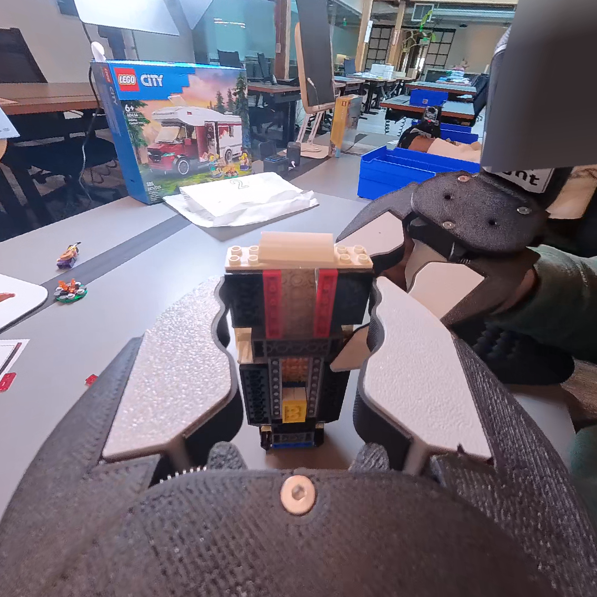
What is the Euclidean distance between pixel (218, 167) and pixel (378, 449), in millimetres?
692 millimetres

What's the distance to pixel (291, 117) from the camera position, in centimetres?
390.6 centimetres, roughly.

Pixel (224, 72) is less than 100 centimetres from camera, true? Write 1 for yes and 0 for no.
1

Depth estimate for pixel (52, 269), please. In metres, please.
I'd say 0.396 metres.

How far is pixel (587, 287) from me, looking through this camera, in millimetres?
That's 242 millimetres.

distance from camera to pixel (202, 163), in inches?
That's 24.0 inches.

